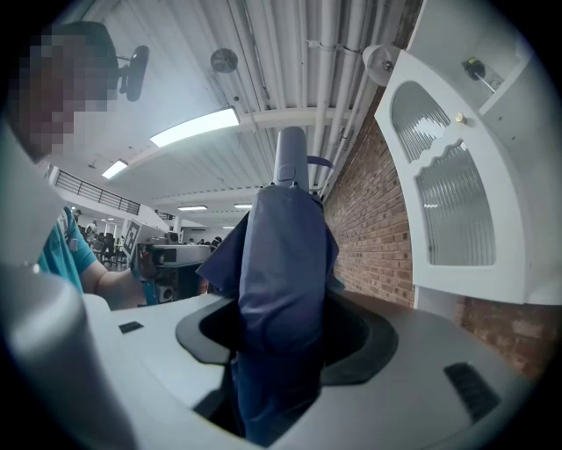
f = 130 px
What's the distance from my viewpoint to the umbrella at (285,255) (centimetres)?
8.1 cm
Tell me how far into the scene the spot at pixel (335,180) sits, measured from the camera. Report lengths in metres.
2.121 m
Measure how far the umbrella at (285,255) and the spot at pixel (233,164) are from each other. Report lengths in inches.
105.6 in
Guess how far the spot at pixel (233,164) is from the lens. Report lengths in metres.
2.296 m
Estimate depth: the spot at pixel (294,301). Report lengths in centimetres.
7.4 cm
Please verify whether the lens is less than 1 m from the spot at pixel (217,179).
no
